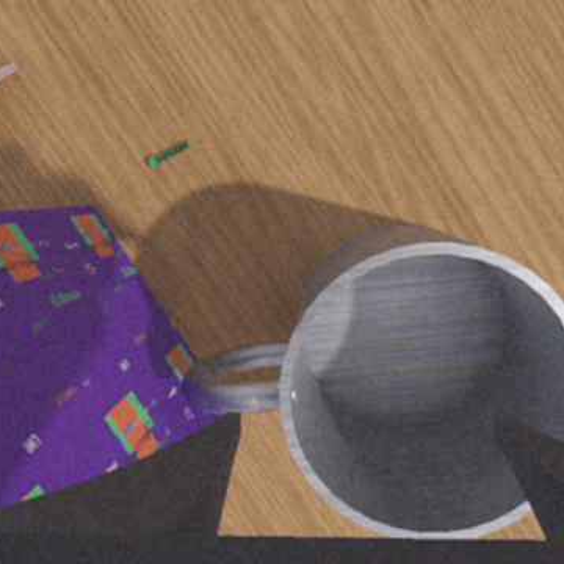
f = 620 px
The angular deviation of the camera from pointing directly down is 10 degrees.
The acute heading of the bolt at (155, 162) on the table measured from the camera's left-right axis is 27 degrees.
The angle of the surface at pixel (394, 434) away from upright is 1 degree.
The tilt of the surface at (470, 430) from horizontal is 90 degrees.
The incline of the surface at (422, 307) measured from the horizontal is 0 degrees.
